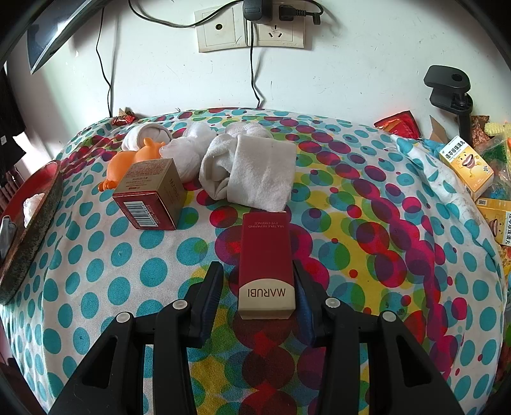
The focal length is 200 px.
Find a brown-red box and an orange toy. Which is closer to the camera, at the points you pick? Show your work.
Brown-red box: pixel (267, 280), depth: about 9.7 cm
Orange toy: pixel (119, 164), depth: about 16.0 cm
Depths: 9.7 < 16.0
Closer to the camera: brown-red box
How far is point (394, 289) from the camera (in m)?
0.110
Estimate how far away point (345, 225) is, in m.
0.149
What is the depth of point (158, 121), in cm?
31.9
